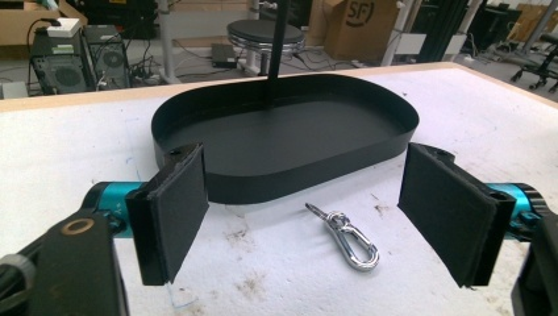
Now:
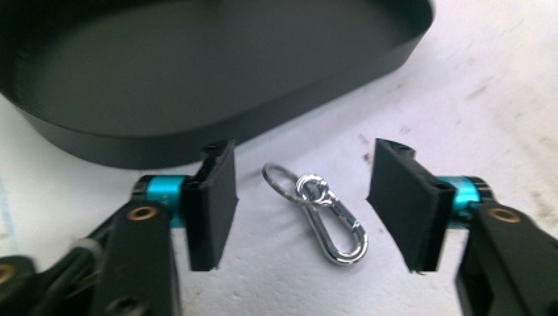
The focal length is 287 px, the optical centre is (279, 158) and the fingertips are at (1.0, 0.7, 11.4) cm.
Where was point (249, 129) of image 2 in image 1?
[293, 184]
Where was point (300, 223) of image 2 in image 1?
[331, 242]
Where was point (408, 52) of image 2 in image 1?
[402, 141]
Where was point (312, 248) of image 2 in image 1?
[339, 258]
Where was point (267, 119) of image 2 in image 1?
[305, 179]
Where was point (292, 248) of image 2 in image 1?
[326, 257]
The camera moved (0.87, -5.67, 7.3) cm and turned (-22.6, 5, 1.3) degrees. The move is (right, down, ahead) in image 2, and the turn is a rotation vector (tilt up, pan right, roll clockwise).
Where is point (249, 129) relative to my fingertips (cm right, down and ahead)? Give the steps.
In image 1: (293, 184)
Lens distortion: small
Without the rotation = (293, 184) rotated by (22.6, -5, -1.3) degrees = (267, 68)
Shift in y = 68 - 129 = -61 px
Pixels from centre = 68 - 158 = -90 px
Depth = (focal length * move down - pixels from centre * move ahead) / shift = (287 * (-5.67) - (-90) * 7.3) / (-61) = (-1627.29 - (-657)) / (-61) = -970.29 / (-61) = 15.9 cm
Right of the camera = (x - centre x) * depth / focal length = (249 - 279) * 15.9 / 287 = -1.7 cm
Down from the camera = (y - centre y) * depth / focal length = (129 - 158) * 15.9 / 287 = -1.6 cm
Offset = (right, down, depth) - fingertips = (-1.7, -1.6, 15.9) - (1.0, 0.7, 11.4) = (-2.7, -2.3, 4.5) cm
Between the fingers? no
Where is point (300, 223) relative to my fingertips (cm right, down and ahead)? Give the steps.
In image 1: (331, 242)
Lens distortion: small
Without the rotation = (331, 242) rotated by (22.6, -5, -1.3) degrees = (304, 125)
Shift in y = 125 - 223 = -98 px
Pixels from centre = 125 - 158 = -33 px
Depth = (focal length * move down - pixels from centre * move ahead) / shift = (287 * (-5.67) - (-33) * 7.3) / (-98) = (-1627.29 - (-240.9)) / (-98) = -1386.39 / (-98) = 14.1 cm
Right of the camera = (x - centre x) * depth / focal length = (300 - 279) * 14.1 / 287 = 1.0 cm
Down from the camera = (y - centre y) * depth / focal length = (223 - 158) * 14.1 / 287 = 3.2 cm
Offset = (right, down, depth) - fingertips = (1.0, 3.2, 14.1) - (1.0, 0.7, 11.4) = (0.0, 2.5, 2.7) cm
Between the fingers? no
